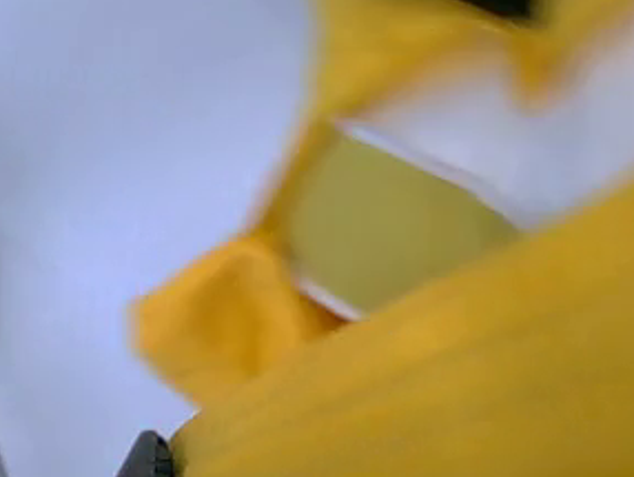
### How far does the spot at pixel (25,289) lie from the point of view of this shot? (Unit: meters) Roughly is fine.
0.47 m.

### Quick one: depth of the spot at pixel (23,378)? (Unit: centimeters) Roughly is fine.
45 cm.

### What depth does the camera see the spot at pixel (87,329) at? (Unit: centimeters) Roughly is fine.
42 cm.

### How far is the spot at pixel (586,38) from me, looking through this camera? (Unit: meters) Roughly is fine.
0.29 m.

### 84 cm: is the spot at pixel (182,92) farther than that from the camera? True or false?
False.

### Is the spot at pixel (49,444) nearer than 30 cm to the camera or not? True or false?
False.

